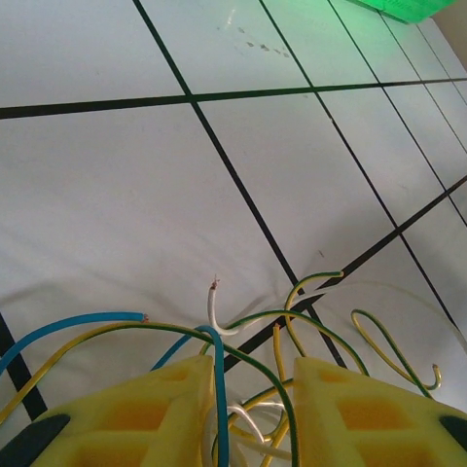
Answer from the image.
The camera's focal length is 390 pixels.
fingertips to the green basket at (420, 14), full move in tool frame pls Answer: The fingertips need to go 179 mm right, 103 mm up and 396 mm forward.
